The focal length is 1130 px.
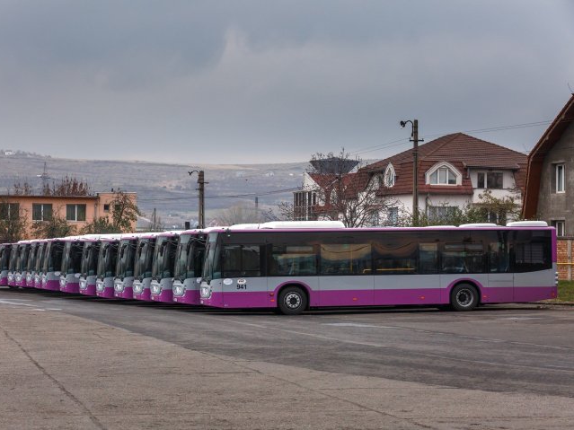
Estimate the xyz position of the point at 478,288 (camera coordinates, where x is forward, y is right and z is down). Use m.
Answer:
(35.70, 6.03, 2.32)

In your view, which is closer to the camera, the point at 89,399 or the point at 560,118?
the point at 89,399

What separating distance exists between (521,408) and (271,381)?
150 inches

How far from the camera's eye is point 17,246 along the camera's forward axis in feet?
215

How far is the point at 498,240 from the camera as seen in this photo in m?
36.1

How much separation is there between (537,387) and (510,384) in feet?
1.43

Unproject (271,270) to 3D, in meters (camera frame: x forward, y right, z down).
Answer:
(33.65, -0.45, 1.66)

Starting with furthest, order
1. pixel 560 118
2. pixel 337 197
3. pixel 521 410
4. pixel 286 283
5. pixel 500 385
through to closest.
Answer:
1. pixel 337 197
2. pixel 560 118
3. pixel 286 283
4. pixel 500 385
5. pixel 521 410

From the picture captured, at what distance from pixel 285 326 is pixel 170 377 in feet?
40.3

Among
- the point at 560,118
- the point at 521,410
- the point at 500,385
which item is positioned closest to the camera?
the point at 521,410

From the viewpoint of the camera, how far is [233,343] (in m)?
21.9

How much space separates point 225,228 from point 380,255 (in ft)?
15.8

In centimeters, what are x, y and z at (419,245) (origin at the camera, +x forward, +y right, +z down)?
(3521, 413, 95)

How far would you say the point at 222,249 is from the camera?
33.9m

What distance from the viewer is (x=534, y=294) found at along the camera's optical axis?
35937 millimetres

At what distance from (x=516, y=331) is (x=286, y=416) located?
1484 centimetres

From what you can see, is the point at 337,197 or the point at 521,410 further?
the point at 337,197

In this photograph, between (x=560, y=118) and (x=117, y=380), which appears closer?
(x=117, y=380)

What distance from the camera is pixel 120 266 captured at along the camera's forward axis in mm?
44209

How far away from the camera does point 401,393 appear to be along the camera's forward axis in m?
14.0

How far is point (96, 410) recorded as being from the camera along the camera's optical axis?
481 inches

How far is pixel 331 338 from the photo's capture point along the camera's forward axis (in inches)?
915

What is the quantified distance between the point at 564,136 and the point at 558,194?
2955mm
